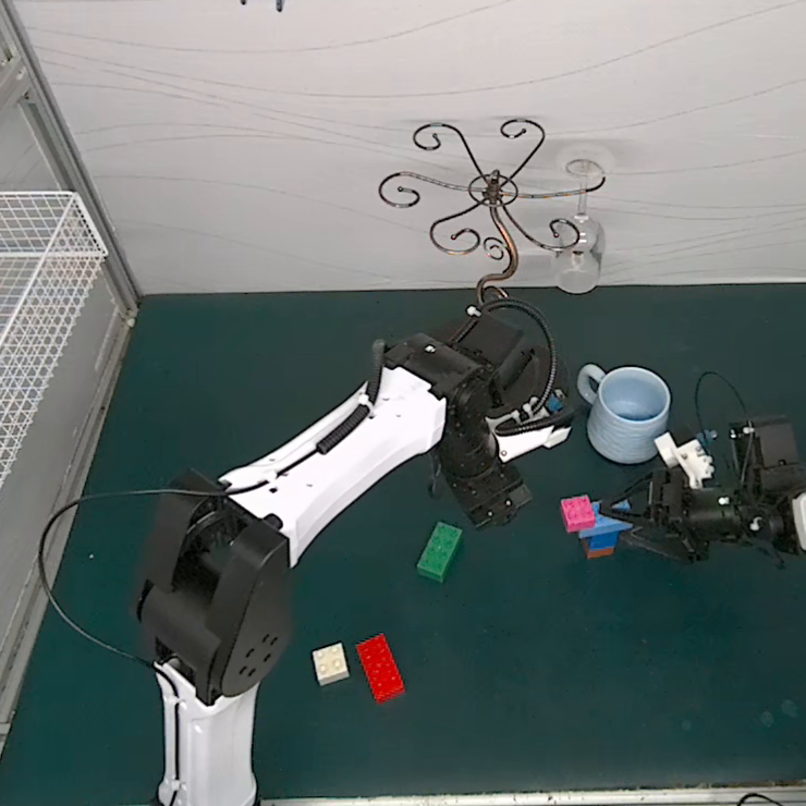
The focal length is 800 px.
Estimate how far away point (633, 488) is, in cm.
88.5
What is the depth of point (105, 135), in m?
1.047
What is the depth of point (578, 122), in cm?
99.0
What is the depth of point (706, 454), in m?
0.928
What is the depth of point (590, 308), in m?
1.042
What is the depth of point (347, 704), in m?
0.858
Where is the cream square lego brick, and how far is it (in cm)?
(331, 664), 85.8 cm
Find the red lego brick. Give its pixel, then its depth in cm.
(385, 678), 84.9 cm
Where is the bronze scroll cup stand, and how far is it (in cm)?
(496, 193), 90.4 cm
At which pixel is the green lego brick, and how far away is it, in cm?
(437, 560), 94.2 cm
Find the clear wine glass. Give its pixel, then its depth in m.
(579, 257), 1.015 m
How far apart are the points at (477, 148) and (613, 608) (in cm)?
56.1
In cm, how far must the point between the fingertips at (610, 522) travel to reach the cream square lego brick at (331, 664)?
34.9
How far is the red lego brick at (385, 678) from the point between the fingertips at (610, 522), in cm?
30.5
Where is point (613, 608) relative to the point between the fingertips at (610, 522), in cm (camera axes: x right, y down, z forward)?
0.3, 9.9, -0.5
